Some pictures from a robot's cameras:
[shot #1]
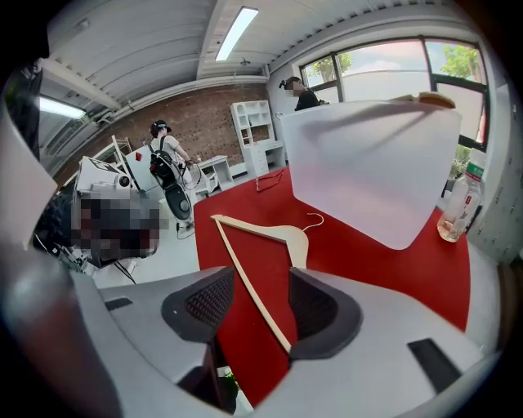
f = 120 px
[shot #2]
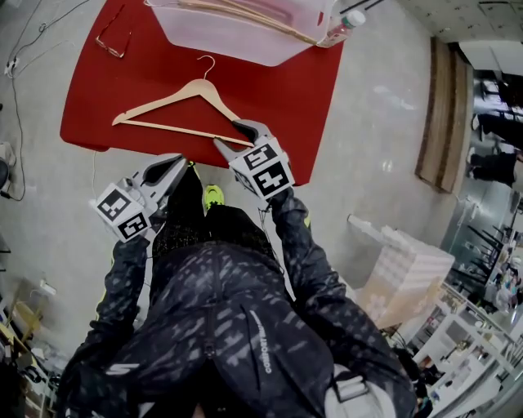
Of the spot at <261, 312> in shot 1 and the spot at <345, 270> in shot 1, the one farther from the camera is the spot at <345, 270> in shot 1.
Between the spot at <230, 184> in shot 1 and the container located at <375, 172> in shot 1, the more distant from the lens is the spot at <230, 184> in shot 1.
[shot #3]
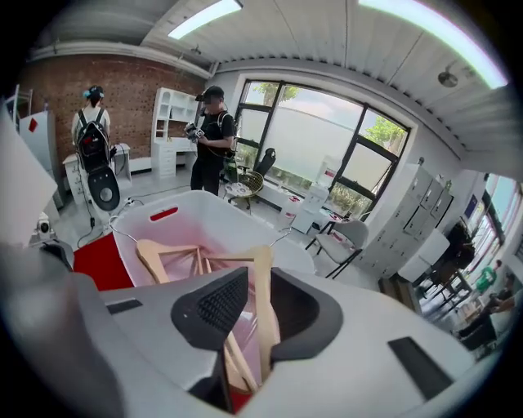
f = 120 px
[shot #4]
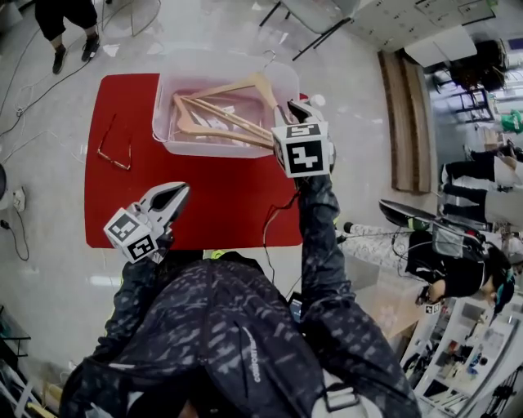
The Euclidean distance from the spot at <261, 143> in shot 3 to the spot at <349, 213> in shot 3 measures 94 in.
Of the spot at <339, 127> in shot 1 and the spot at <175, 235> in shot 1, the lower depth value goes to the spot at <339, 127> in shot 1.
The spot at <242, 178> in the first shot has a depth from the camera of 125 in.
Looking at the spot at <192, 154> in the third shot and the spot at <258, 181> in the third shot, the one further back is the spot at <192, 154> in the third shot.
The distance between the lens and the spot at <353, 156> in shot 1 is 7 in.
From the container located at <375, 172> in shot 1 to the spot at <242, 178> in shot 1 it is 125 in.
